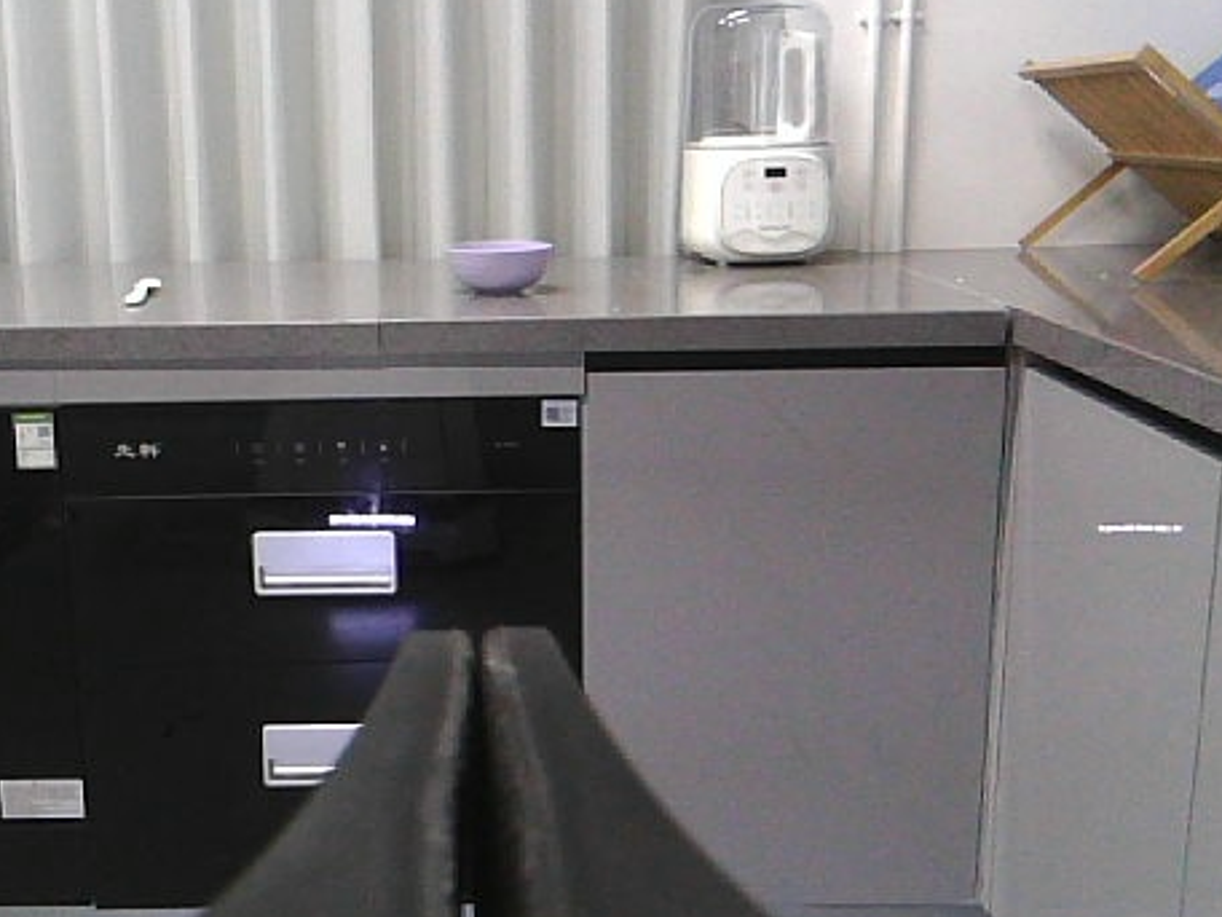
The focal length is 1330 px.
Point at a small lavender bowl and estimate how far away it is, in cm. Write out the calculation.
Pixel: (502, 264)
Edges: (451, 268), (548, 268)
Size in the image = 548 − 451 = 97 px
True size ≈ 11.7 cm
Distance from the camera = focal length × true size ÷ size in the image = 1330 × 11.7 ÷ 97 = 160.4 cm
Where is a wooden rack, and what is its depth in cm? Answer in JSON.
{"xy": [1193, 156], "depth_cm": 170.7}
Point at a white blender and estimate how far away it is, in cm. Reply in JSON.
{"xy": [751, 127], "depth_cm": 190.1}
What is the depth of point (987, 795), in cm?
152.6
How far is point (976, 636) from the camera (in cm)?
152.7
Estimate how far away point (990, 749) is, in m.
1.512
